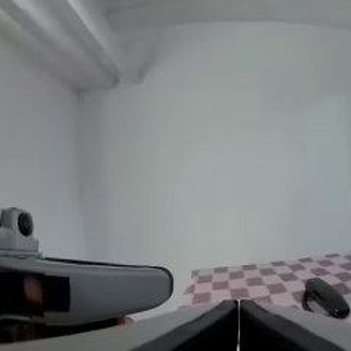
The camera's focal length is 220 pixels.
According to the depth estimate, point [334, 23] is 1.6 m from the camera.
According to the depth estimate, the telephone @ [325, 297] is 0.5 m from the camera.
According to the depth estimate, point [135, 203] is 1.7 m from the camera.
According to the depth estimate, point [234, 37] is 1.6 m from the camera.
